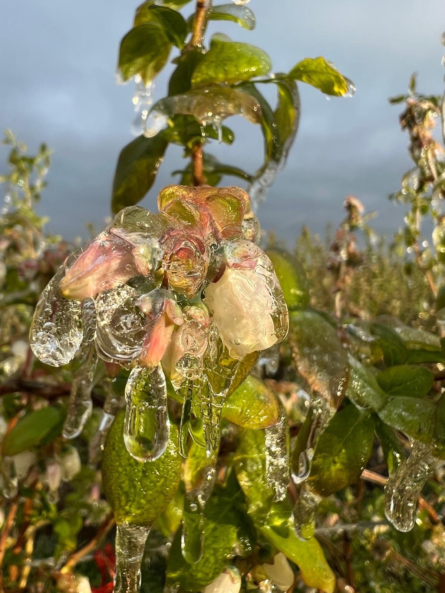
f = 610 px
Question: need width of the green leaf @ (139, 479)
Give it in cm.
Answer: approx. 1.2 cm

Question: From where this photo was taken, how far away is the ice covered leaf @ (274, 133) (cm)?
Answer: approx. 12.0 cm

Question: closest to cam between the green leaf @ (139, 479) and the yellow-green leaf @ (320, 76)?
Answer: the green leaf

